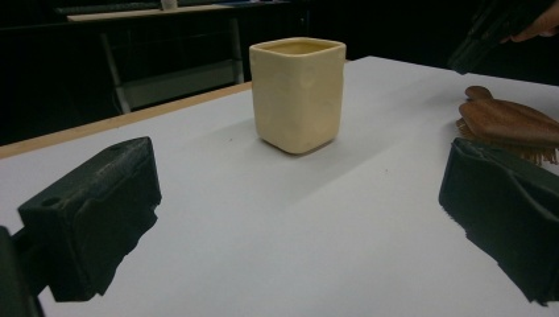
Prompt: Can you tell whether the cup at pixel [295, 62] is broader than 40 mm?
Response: yes

